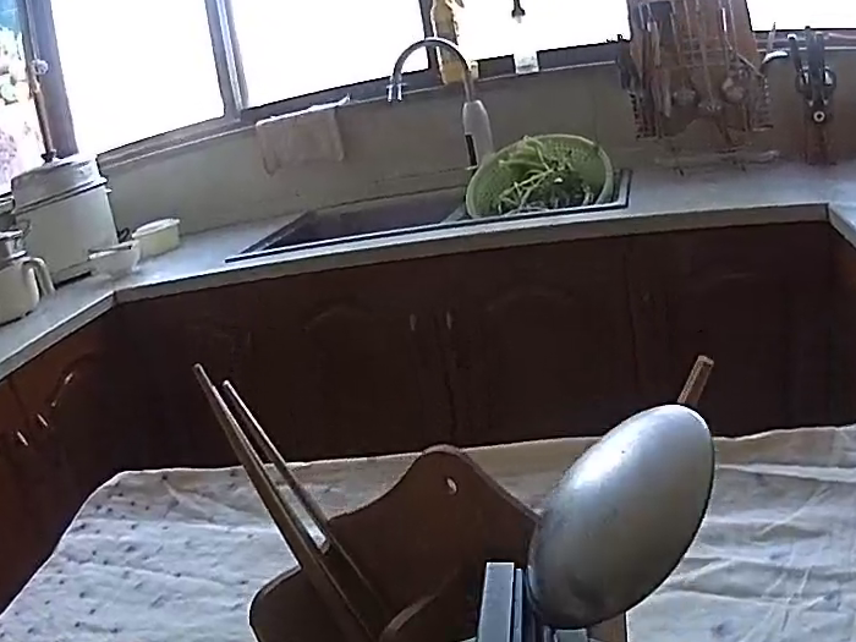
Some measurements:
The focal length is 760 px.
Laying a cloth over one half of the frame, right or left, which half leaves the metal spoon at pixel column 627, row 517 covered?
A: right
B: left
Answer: A
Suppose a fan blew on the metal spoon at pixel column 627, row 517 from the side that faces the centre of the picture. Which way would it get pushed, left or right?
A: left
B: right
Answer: B
